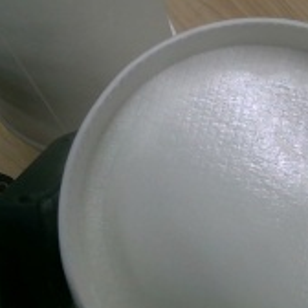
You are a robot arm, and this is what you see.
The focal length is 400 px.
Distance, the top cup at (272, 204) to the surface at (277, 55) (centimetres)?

approx. 3.1 centimetres

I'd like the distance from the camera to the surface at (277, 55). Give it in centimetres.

approx. 7.9 centimetres

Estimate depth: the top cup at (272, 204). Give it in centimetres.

approx. 7.0 centimetres

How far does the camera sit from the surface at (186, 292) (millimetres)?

approx. 69 millimetres

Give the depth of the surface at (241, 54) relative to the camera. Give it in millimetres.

approx. 80 millimetres

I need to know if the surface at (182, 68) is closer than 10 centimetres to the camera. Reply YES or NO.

YES

